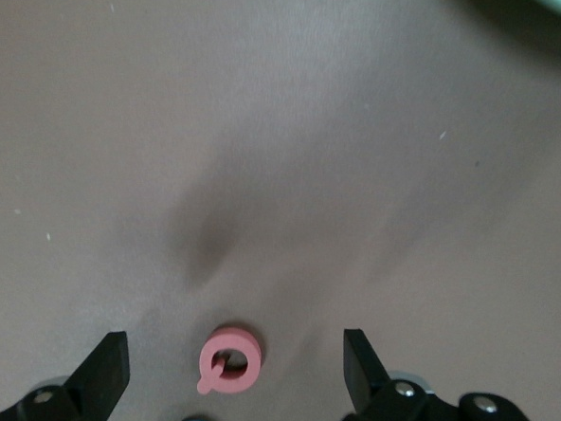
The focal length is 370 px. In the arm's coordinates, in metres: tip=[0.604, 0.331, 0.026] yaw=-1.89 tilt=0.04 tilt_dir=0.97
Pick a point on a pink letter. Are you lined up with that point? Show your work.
Pink letter: pixel (230, 359)
Going straight down, the gripper lands at: (241, 311)
Gap right in the picture: about -0.007 m
Gap up in the picture: about -0.027 m
Picture right, in the arm's axes = (cos(yaw), sin(yaw)) = (cos(-1.89), sin(-1.89)) = (-0.314, -0.949)
Picture up, in the arm's axes = (-sin(yaw), cos(yaw)) = (0.949, -0.314)
Move = gap right * picture right + gap up * picture up = -0.007 * (-0.314, -0.949) + (-0.027) * (0.949, -0.314) = (-0.023, 0.015) m
Target = tip + move = (0.604, 0.331) + (-0.023, 0.015) = (0.581, 0.346) m
Length of the move = sqrt((-0.023)^2 + 0.015^2) = 0.027 m
Lined up (within 0.02 m)? 0.027 >= 0.02, so no
